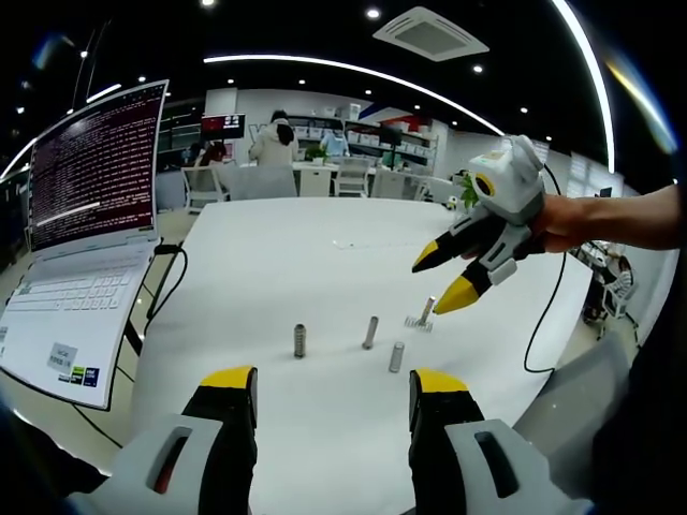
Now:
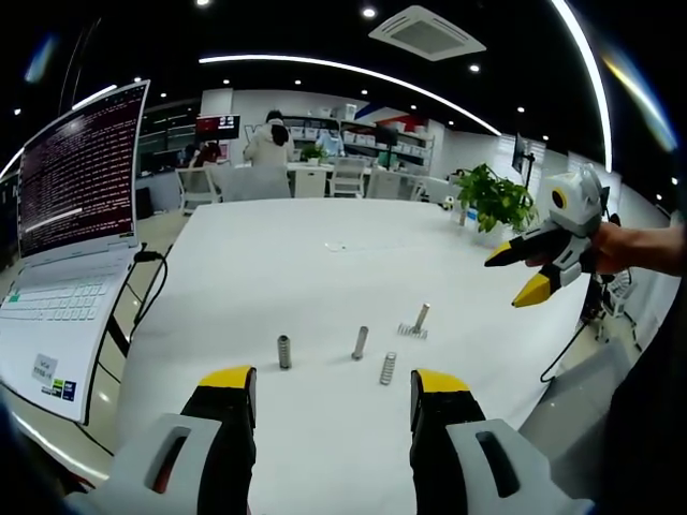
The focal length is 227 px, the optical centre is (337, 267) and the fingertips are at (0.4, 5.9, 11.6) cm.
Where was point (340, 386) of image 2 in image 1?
[352, 374]
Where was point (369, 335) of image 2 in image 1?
[379, 325]
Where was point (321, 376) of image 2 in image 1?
[333, 364]
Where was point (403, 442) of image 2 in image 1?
[404, 440]
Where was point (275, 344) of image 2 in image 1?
[291, 333]
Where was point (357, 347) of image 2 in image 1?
[368, 336]
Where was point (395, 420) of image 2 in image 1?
[400, 414]
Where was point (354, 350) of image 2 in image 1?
[365, 339]
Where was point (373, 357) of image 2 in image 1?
[382, 347]
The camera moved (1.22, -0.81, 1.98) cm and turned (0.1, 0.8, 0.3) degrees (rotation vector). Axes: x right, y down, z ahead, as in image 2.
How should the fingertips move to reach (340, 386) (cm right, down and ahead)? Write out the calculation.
Same point in image 1: (352, 374)
Lens distortion: too large to triangulate
Depth by eye ≈ 26.3 cm
Right of the camera ≈ 0.4 cm
Down from the camera ≈ 15.3 cm
From the fingertips = (right, down, depth) − fingertips = (0.4, 15.3, 26.3) − (0.4, 5.9, 11.6) = (0.0, 9.4, 14.7) cm
If I closed now, would that point be between the fingertips? no
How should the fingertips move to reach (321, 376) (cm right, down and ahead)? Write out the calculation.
Same point in image 1: (333, 364)
Lens distortion: too large to triangulate
Depth by eye ≈ 27.5 cm
Right of the camera ≈ -2.2 cm
Down from the camera ≈ 14.3 cm
From the fingertips = (right, down, depth) − fingertips = (-2.2, 14.3, 27.5) − (0.4, 5.9, 11.6) = (-2.6, 8.4, 15.9) cm
If I closed now, would that point be between the fingertips? no
